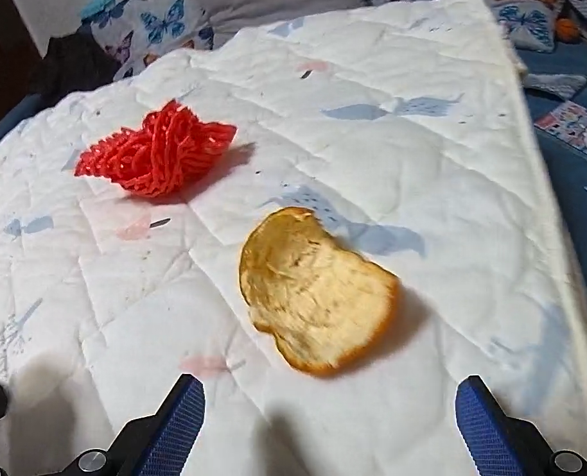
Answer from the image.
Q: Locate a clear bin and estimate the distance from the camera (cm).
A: There isn't a clear bin in this view.
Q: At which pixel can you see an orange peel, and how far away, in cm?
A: <317, 292>, 15.2 centimetres
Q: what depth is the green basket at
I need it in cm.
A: I don't see a green basket.
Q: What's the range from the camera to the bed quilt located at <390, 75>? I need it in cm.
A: Maybe 28.3 centimetres.
